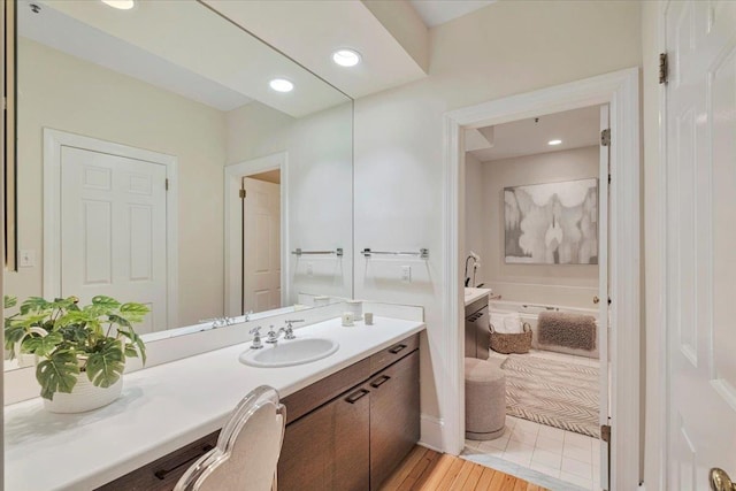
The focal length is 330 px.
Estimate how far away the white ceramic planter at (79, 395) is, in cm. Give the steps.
Edge pixels: (43, 399), (116, 399)
Physical span ≈ 21.9 cm
Apparent span = 116 - 43 = 73 px
Distance = focal length · physical span / apparent span = 330 · 21.9 / 73 = 99.0 cm
